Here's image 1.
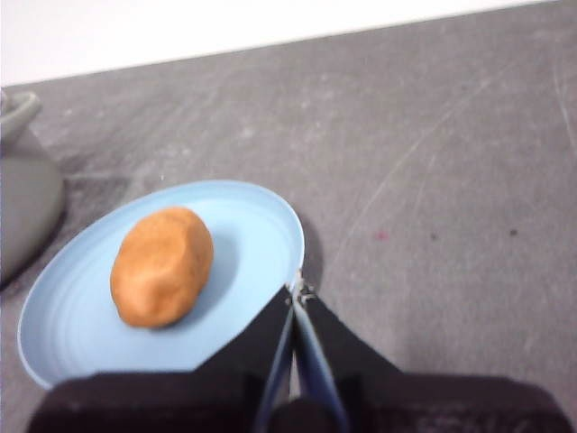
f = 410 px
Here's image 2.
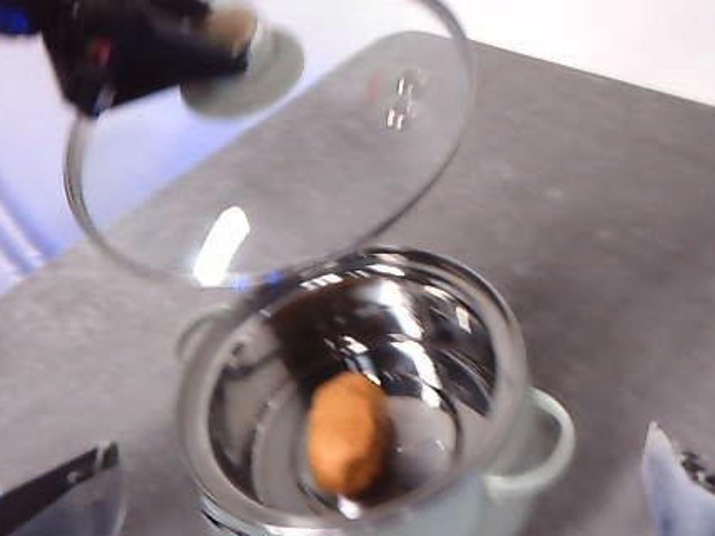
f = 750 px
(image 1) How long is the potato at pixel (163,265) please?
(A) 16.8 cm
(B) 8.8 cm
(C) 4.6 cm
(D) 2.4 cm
B

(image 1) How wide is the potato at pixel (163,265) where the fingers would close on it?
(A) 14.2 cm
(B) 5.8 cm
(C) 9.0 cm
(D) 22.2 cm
B

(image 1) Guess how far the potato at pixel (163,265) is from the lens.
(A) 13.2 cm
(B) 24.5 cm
B

